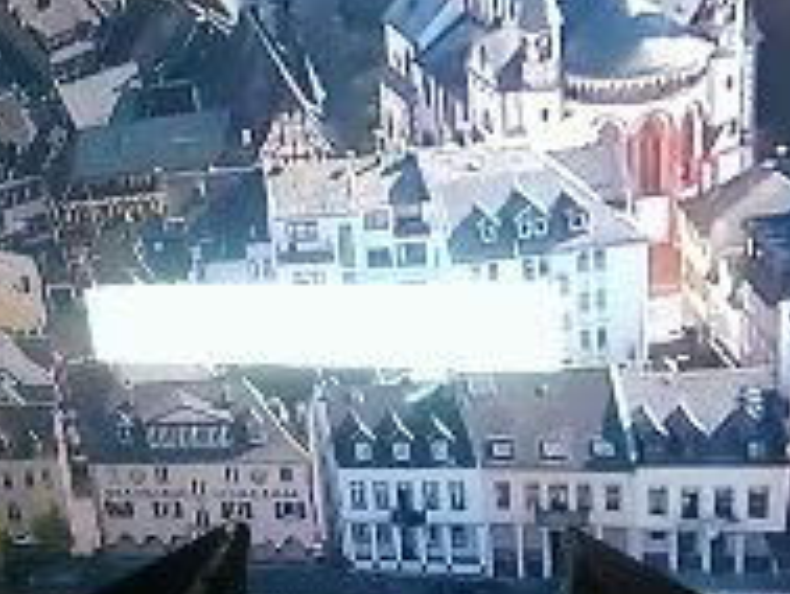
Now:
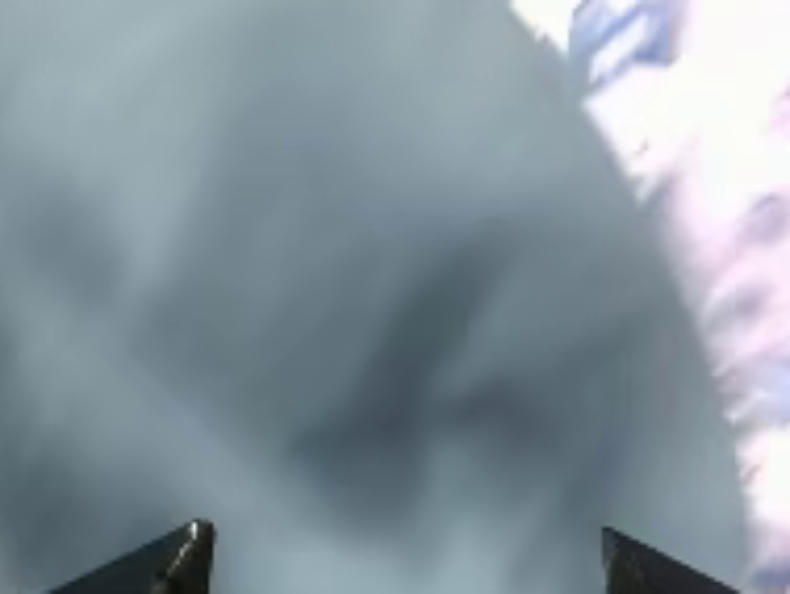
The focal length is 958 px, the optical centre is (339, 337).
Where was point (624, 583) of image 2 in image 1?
on the gripper
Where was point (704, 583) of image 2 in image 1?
on the gripper
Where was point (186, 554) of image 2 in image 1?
on the gripper
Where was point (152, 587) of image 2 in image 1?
on the gripper
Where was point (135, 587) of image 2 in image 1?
on the gripper
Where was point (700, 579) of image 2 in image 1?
on the gripper
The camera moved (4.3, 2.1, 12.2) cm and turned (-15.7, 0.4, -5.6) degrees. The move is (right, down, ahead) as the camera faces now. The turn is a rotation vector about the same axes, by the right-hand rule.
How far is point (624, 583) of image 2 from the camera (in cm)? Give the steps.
Match in image 1: it moves with the camera, so can't triangulate
Estimated depth ~ 17.6 cm
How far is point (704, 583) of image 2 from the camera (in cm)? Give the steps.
Match in image 1: it moves with the camera, so can't triangulate
Estimated depth ~ 15.8 cm
